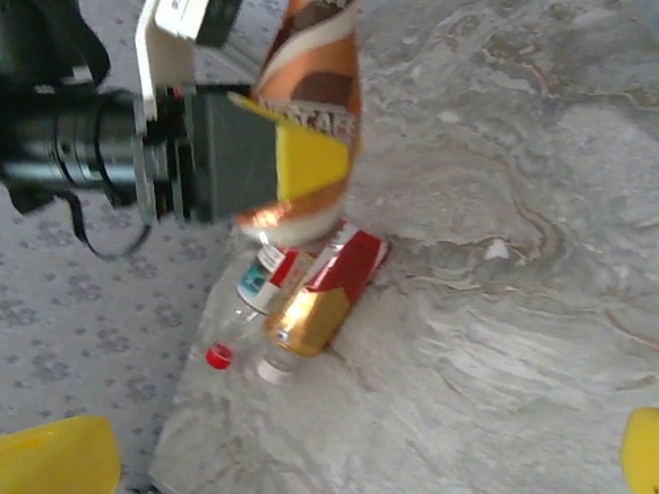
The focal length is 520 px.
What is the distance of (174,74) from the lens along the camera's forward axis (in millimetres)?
270

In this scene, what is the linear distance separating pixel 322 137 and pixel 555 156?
0.24 m

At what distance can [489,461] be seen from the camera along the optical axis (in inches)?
13.42

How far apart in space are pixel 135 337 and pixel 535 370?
632mm

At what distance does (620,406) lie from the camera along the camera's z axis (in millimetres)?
290

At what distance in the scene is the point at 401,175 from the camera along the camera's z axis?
0.54 meters

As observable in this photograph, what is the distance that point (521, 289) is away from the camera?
14.73 inches

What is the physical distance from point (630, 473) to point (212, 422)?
0.62 meters

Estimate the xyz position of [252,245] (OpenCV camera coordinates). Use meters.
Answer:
(-0.112, -0.002, 0.765)

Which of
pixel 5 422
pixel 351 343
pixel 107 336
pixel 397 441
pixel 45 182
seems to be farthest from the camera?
pixel 107 336

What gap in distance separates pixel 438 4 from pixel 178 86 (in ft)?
1.53

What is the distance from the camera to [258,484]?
531 mm

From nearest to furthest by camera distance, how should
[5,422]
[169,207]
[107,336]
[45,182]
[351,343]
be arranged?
[169,207] → [45,182] → [351,343] → [5,422] → [107,336]

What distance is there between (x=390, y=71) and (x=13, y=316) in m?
0.59

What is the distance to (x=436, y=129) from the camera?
1.735 ft

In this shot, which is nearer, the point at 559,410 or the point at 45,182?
the point at 45,182

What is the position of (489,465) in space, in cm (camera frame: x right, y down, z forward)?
(10.8, 14.8, 34.0)

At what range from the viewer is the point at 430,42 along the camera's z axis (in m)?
0.60

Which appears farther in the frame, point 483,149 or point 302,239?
point 483,149

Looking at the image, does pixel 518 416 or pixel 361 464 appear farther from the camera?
pixel 361 464

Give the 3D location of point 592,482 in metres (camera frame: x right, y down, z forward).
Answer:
(0.152, 0.136, 0.286)

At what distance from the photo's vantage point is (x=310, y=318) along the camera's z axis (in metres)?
0.49

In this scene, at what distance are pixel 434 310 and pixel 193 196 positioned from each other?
0.25 metres
